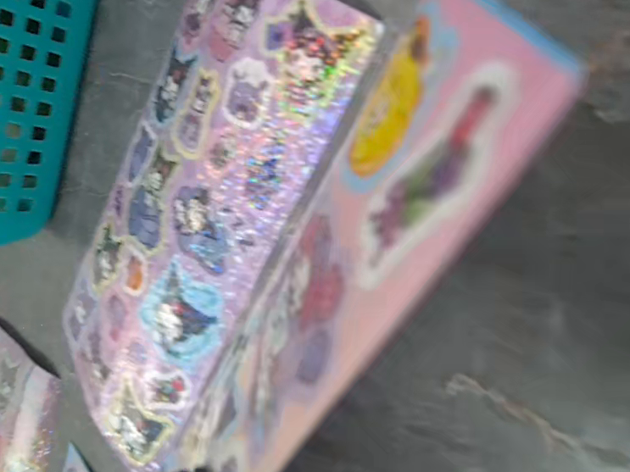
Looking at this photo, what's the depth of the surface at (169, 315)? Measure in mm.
200 millimeters
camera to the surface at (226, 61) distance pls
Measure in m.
0.188 meters
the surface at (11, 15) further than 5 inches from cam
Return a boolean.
true
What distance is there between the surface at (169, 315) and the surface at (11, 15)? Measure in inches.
5.1 inches
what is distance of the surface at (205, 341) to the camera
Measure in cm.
19.0 centimeters
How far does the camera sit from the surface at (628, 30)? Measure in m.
0.120 meters
